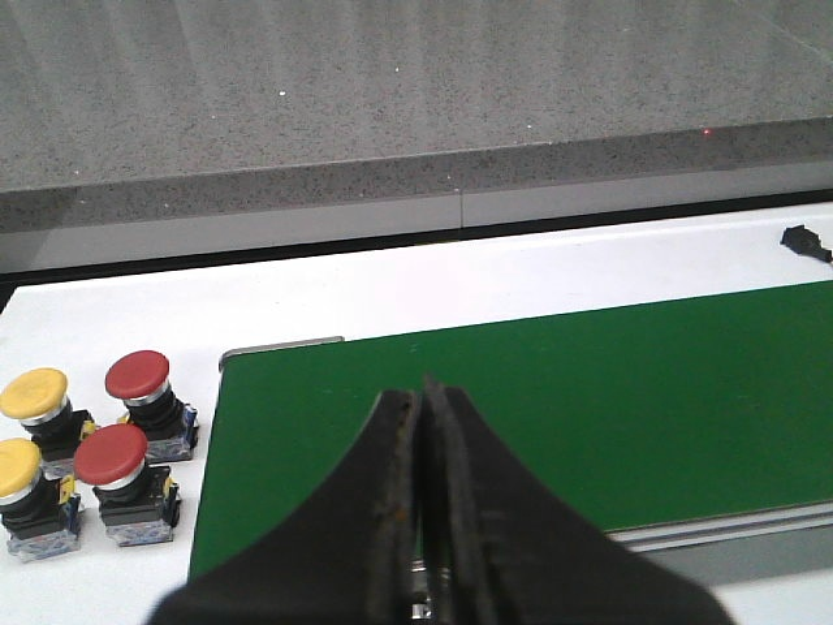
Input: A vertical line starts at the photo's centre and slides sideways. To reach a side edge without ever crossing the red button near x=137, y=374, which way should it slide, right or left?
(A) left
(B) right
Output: B
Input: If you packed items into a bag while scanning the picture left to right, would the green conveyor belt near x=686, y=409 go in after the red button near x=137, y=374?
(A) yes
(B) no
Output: A
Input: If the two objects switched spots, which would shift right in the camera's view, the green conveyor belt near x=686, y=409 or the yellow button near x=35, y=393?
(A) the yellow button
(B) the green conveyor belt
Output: A
